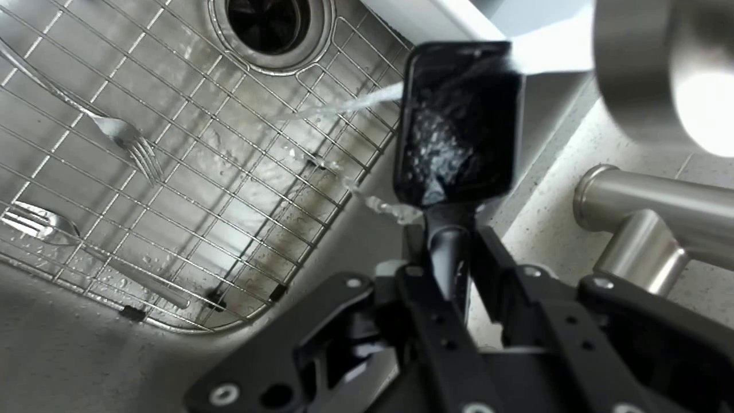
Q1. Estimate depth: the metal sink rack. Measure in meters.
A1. 0.457 meters

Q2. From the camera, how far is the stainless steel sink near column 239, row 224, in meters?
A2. 0.461 meters

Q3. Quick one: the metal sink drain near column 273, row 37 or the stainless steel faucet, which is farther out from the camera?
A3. the metal sink drain

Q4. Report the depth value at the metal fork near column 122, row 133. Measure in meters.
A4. 0.388 meters

